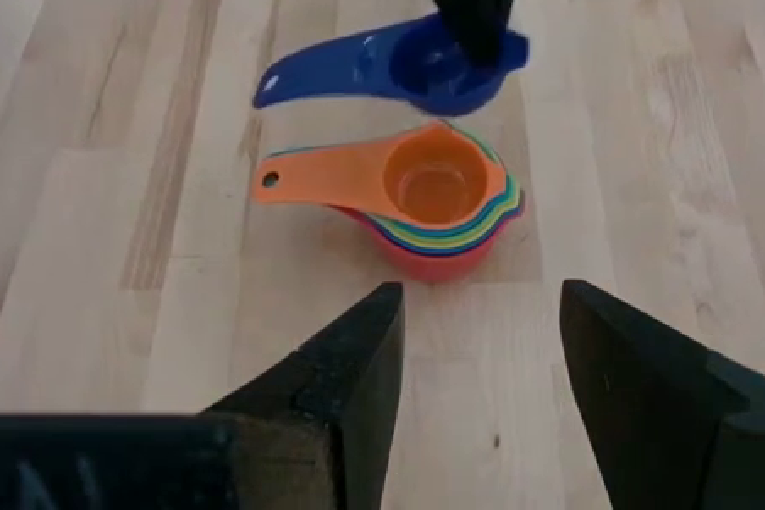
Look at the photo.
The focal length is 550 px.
Projected onto the approach axis, the distance from the fingertips to the dark blue cup seen at (410,65) comes to 149 millimeters.
To be aimed dead at the dark blue cup seen at (410,65), I should move in my camera view up.
To grasp the dark blue cup seen at (410,65), the jaws have to slide left.
